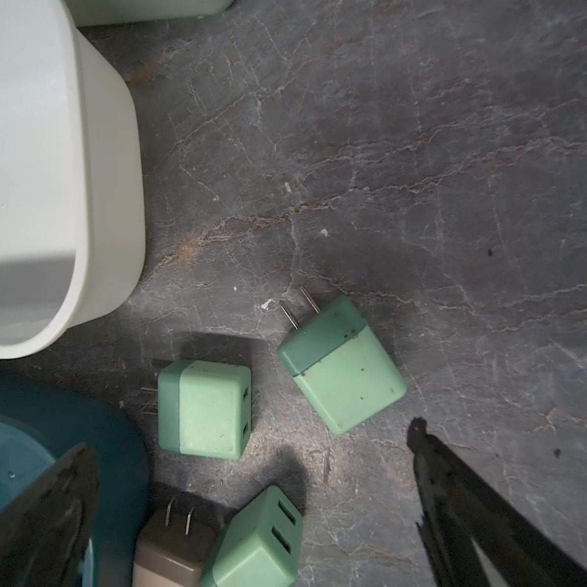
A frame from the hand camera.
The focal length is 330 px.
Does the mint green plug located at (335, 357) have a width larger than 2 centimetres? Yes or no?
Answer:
Yes.
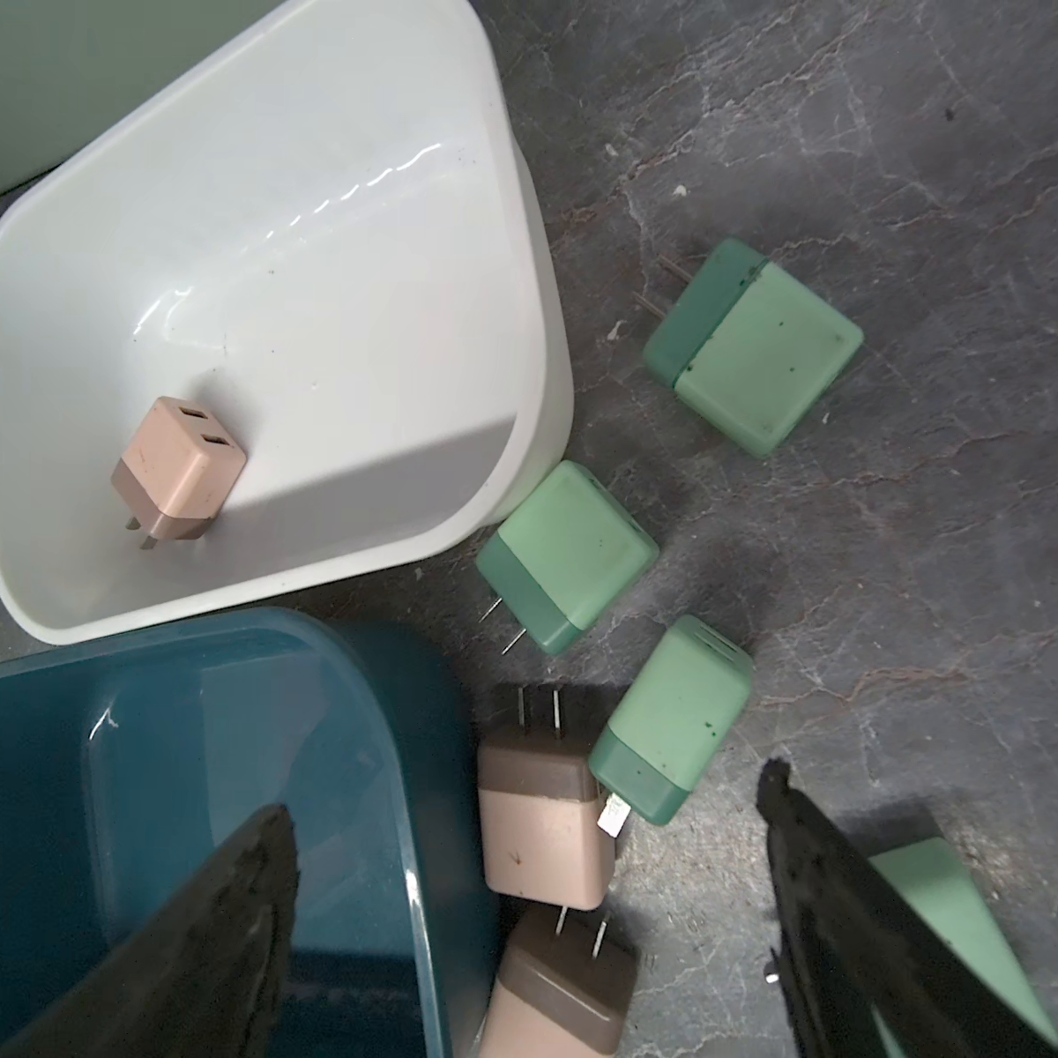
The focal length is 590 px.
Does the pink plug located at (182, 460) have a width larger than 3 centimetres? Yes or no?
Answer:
Yes.
